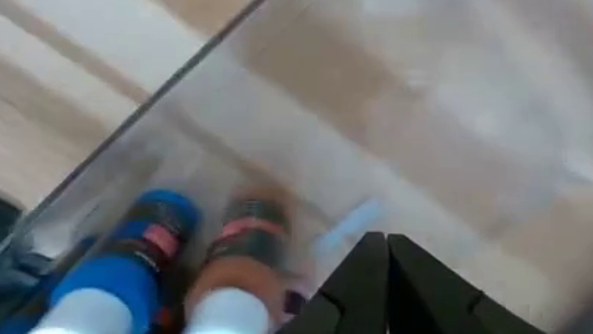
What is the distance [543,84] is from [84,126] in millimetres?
217

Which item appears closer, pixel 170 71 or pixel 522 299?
pixel 170 71

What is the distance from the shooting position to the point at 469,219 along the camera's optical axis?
242 millimetres

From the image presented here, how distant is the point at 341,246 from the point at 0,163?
0.170 m

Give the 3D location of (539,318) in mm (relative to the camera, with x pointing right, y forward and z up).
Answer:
(138, 260, -86)

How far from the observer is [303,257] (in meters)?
0.253

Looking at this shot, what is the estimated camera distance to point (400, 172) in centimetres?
23.5

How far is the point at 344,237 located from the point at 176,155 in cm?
9.3

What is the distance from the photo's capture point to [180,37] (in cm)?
21.8

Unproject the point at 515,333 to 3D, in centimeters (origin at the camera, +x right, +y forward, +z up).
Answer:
(2.9, 6.1, -2.2)

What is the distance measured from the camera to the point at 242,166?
237mm

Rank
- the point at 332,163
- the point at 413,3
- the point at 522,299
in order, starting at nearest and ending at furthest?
the point at 413,3
the point at 332,163
the point at 522,299

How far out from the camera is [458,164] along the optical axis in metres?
0.232

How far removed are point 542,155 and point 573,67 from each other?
4.5 cm

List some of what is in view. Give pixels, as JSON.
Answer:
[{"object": "clear bin", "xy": [489, 65]}]

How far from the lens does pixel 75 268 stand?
0.587 ft

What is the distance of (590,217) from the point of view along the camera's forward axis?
0.782 ft

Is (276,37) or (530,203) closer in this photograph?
(276,37)
